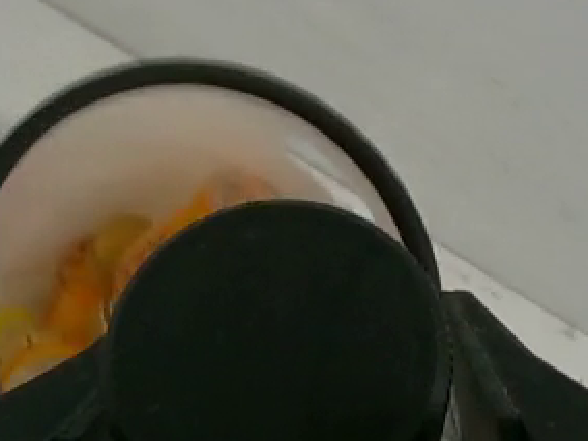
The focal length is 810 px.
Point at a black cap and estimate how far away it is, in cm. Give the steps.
Pixel: (280, 355)
Edges: (111, 401), (447, 353)
Apparent size = sqrt((447 - 111)^2 + (401 - 353)^2) = 339 px
Physical size: about 3.5 cm
Depth = focal length * physical size / apparent size = 810 * 3.5 / 339 = 8.4 cm
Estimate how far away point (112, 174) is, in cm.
34.8
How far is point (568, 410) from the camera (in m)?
0.088
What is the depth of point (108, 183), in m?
0.351
